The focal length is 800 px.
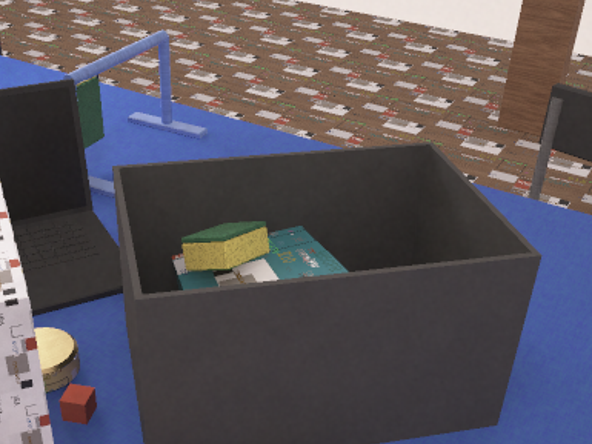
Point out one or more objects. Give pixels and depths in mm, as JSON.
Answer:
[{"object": "box", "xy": [0, 367], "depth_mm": 558}]

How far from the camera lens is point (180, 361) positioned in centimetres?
71.1

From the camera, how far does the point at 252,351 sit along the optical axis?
2.383 ft

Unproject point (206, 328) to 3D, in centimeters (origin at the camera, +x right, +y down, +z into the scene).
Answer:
(-7.9, 9.4, 69.9)

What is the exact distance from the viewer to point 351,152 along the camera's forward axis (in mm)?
946

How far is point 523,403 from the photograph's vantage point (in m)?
0.90

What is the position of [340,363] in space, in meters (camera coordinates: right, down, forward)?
(0.043, 0.136, 0.762)

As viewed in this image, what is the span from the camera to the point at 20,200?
1.15m

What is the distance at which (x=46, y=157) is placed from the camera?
1.15 m

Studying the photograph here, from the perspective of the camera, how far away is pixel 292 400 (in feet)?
2.53

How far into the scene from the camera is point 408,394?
2.651 feet
